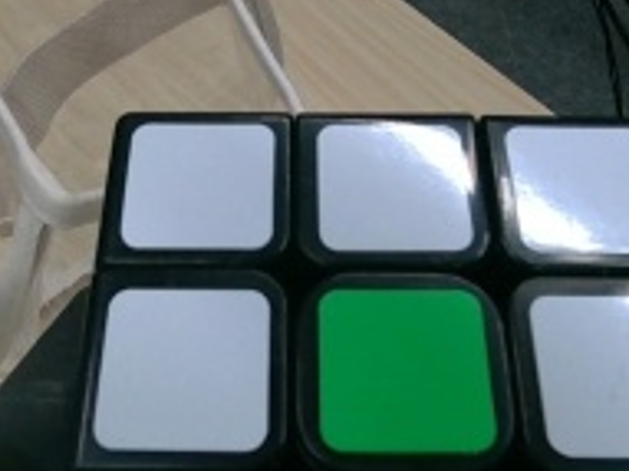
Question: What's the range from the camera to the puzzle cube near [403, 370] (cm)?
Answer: Estimated at 7 centimetres.

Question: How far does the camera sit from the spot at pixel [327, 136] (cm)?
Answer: 8 centimetres, roughly.

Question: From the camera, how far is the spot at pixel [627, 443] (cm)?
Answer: Looks like 7 centimetres.

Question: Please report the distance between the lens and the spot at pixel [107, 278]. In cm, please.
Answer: That's 7 centimetres.

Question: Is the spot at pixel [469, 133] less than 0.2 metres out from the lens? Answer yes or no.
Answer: yes

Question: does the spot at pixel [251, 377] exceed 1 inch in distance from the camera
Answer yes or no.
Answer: yes

